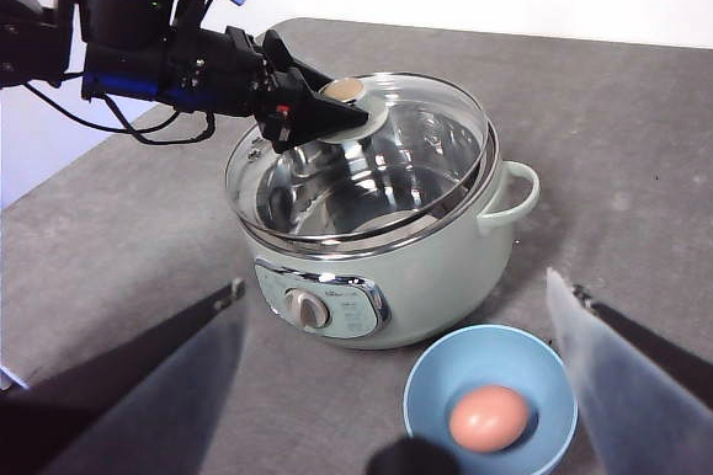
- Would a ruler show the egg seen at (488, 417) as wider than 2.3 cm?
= yes
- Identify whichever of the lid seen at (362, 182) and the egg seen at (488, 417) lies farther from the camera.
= lid
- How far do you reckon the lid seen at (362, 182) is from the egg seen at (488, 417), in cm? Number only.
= 26.0
